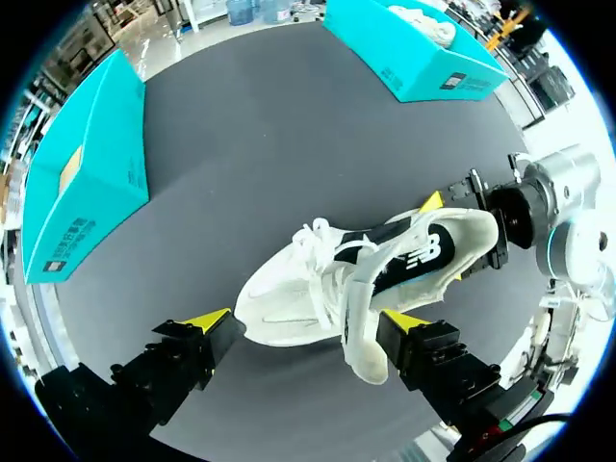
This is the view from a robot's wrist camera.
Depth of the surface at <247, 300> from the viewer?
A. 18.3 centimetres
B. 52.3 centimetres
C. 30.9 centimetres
A
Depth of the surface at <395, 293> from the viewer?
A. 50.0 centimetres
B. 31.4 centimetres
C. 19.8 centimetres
C
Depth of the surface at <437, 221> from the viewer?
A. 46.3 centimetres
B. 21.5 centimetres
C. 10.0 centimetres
B
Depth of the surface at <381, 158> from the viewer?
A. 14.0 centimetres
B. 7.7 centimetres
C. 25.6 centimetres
C
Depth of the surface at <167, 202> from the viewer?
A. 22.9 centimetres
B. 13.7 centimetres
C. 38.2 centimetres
A
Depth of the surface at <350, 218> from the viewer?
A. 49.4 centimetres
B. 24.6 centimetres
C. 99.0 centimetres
B
